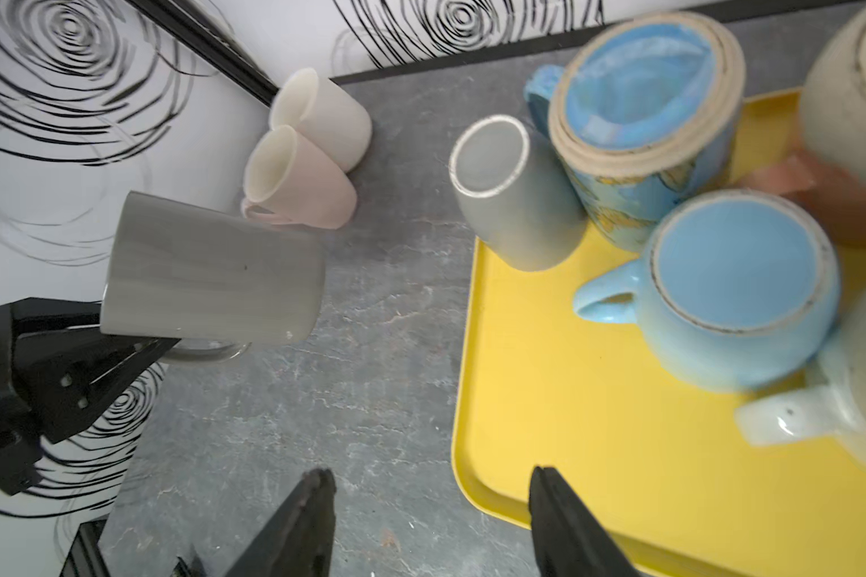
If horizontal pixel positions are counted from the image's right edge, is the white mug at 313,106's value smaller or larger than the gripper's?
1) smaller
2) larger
2
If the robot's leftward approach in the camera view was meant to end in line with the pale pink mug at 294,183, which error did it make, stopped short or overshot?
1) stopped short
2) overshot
1
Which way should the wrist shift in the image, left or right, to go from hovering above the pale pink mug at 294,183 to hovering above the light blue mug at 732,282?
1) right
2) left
1
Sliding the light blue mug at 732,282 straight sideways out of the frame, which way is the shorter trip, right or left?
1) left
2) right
2
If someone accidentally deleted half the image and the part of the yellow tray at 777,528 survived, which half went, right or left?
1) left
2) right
1
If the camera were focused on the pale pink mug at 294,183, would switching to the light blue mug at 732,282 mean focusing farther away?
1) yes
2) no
2
